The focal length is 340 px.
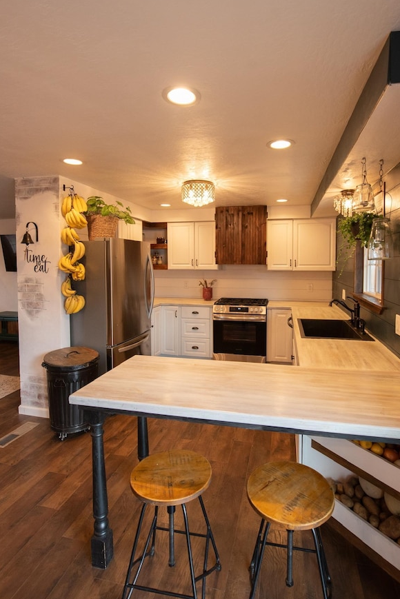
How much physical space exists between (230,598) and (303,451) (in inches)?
30.2

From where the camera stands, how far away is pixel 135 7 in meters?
1.05

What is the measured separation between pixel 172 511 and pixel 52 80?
1.84 m

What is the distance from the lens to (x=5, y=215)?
5.80m

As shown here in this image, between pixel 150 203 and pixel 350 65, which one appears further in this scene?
pixel 150 203

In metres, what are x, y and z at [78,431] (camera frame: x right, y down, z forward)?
(-1.02, 1.11, 2.86)

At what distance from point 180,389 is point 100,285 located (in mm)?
1913

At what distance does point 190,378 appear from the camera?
1596mm

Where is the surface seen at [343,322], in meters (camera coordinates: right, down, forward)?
(1.36, 0.22, 3.21)

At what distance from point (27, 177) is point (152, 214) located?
7.35ft

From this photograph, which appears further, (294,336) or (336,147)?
(294,336)

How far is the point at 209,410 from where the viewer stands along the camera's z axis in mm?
1242

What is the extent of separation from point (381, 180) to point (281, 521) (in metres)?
2.13

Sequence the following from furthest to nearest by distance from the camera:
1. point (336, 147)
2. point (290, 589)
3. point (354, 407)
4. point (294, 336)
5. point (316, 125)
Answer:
1. point (294, 336)
2. point (336, 147)
3. point (316, 125)
4. point (290, 589)
5. point (354, 407)

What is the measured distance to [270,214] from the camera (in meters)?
4.68

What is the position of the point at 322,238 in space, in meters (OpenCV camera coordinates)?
(1.63, -0.81, 4.56)

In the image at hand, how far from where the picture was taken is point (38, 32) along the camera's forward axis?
3.85ft

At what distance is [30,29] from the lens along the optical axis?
1.16m

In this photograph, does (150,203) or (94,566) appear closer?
(94,566)

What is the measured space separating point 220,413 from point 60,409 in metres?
2.08

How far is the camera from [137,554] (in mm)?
1684

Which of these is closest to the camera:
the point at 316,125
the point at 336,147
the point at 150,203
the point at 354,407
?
the point at 354,407

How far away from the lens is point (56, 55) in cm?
129
